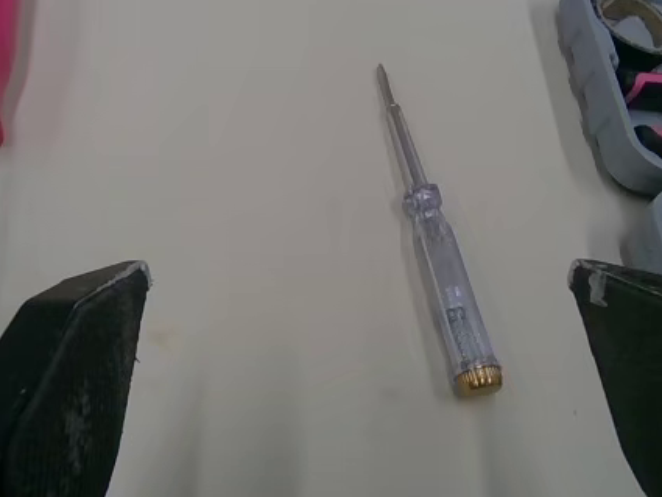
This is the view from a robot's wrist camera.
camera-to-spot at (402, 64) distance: 23.6 centimetres.
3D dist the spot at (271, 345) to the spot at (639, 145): 14.7 centimetres.
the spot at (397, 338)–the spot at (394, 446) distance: 3.0 centimetres.
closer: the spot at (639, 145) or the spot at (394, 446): The spot at (394, 446).
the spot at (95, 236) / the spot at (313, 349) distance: 6.9 centimetres.
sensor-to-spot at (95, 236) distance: 17.0 centimetres.
